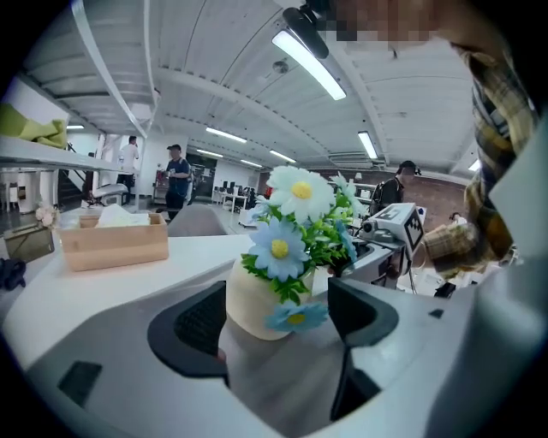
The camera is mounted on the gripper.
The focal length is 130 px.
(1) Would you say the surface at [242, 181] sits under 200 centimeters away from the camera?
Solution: no
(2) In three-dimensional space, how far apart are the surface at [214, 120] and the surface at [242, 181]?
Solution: 2.461 meters
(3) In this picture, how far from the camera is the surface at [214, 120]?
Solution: 3.326 meters
